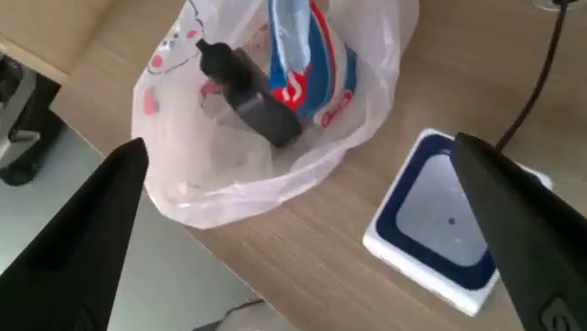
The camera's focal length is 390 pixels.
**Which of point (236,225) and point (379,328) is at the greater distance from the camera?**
point (236,225)

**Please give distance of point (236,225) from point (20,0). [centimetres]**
48.0 cm

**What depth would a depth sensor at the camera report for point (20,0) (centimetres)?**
54.4 cm

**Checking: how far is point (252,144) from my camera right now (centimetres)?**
43.6 cm

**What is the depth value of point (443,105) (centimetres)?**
37.7 cm

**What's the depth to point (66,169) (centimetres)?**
159.0 cm

